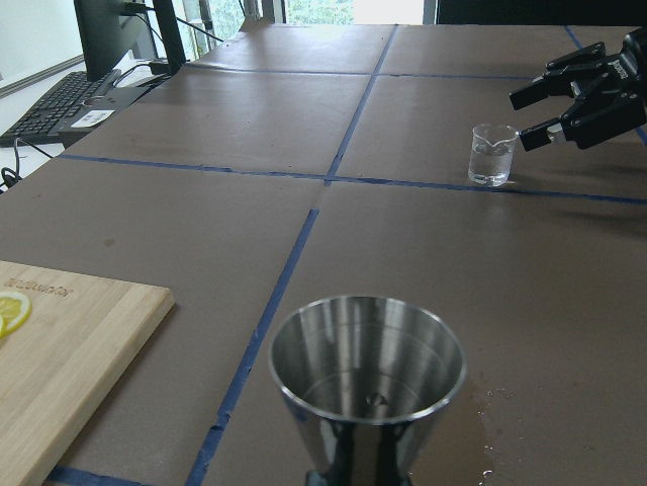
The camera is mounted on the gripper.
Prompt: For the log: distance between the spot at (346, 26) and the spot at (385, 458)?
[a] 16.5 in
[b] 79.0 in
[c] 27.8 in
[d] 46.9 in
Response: [d]

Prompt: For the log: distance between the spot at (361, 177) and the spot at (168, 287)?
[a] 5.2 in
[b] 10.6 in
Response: [b]

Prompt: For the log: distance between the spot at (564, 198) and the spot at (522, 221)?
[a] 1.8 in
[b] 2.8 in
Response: [b]

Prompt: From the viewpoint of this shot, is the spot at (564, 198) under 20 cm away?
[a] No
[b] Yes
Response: [a]

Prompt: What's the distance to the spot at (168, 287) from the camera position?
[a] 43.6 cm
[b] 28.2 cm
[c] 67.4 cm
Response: [a]

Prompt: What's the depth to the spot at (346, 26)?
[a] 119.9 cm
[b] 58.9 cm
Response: [a]

